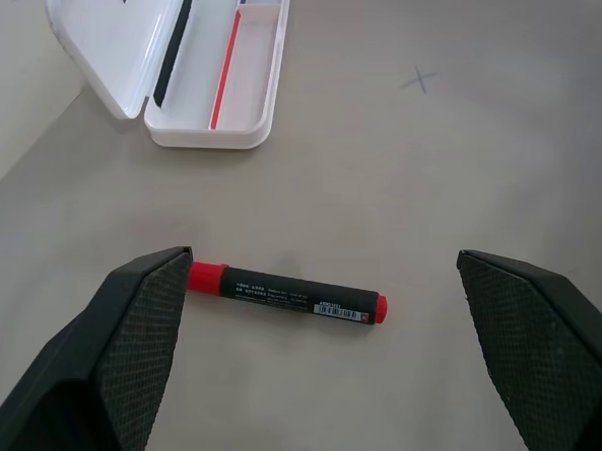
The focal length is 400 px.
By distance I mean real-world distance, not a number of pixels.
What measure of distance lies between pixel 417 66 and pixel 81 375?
1.056ft

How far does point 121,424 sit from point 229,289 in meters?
0.17

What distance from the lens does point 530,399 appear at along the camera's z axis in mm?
72

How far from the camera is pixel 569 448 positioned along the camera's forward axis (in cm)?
6.2

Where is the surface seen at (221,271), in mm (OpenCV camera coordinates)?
(-46, 27, 234)

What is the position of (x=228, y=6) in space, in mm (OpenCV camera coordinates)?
(-59, -181, 331)

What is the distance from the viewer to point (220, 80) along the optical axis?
11.78 inches

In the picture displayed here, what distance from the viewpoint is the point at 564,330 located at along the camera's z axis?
6.4 cm

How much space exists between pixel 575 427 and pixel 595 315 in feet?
0.06

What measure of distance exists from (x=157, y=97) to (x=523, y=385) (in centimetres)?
28.1

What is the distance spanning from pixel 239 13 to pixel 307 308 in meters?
0.25

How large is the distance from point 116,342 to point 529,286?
0.07m

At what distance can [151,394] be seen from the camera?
74 millimetres

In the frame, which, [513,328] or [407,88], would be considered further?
[407,88]

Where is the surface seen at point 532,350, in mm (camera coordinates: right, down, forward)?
(42, 23, 72)

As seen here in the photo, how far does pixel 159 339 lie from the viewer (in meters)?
0.08

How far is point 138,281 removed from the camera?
0.07m

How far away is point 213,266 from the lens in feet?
0.78

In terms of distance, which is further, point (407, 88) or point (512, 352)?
point (407, 88)

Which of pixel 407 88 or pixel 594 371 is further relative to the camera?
pixel 407 88

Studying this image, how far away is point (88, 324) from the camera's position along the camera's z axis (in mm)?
63
